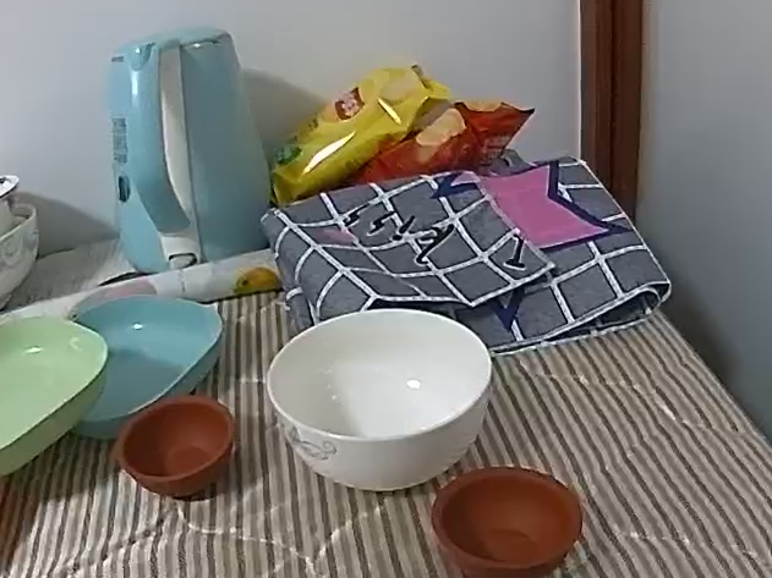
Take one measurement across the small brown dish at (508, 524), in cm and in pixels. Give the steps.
Actual size ~ 7.2 cm
Edge pixels: (433, 526), (581, 526)
Size in pixels = 581 - 433 = 148 px
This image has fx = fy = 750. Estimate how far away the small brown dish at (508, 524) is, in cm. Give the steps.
Depth = focal length * actual size / size in pixels = 750 * 7.2 / 148 = 36.5 cm
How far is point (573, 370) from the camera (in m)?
0.50
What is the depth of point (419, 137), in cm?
60.2
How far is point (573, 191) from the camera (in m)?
0.58
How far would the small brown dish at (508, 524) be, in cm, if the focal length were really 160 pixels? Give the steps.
Depth = focal length * actual size / size in pixels = 160 * 7.2 / 148 = 7.8 cm
